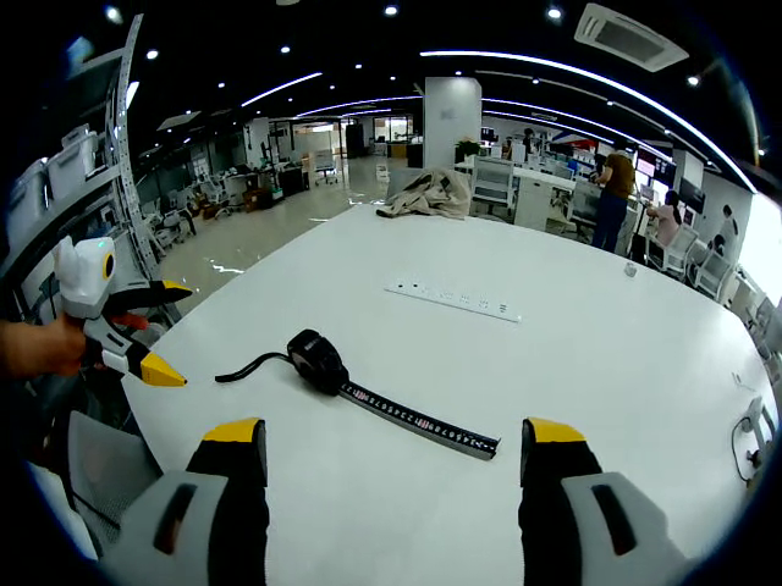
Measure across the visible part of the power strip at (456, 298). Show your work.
Real size ~ 29.4 cm
Opposite edges: (391, 283), (519, 314)
Size in pixels = sqrt((519 - 391)**2 + (314 - 283)**2) = 132 px
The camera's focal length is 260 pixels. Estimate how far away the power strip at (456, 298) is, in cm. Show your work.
Depth = focal length * real size / size in pixels = 260 * 29.4 / 132 = 57.9 cm
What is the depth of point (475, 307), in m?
0.520
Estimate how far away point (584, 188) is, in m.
2.234
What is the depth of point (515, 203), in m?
2.683
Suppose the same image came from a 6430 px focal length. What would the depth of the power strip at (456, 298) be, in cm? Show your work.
Depth = focal length * real size / size in pixels = 6430 * 29.4 / 132 = 1432.1 cm
